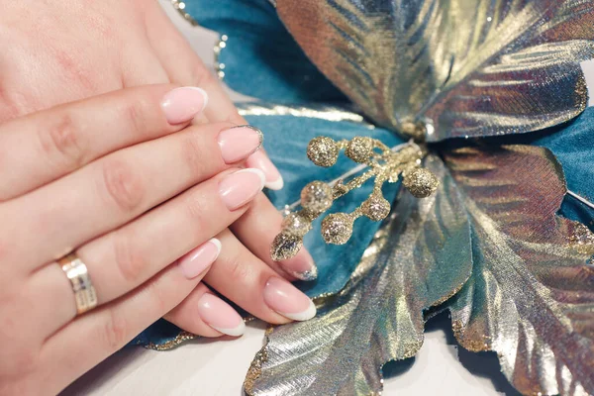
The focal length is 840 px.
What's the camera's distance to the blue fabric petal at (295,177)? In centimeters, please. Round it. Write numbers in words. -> thirty-two centimetres
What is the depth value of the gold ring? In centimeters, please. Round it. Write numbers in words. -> twenty-five centimetres
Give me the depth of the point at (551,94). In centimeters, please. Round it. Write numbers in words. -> twenty-nine centimetres
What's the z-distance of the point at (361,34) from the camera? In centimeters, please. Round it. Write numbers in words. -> thirty-one centimetres
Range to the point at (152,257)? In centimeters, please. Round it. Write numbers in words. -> twenty-seven centimetres
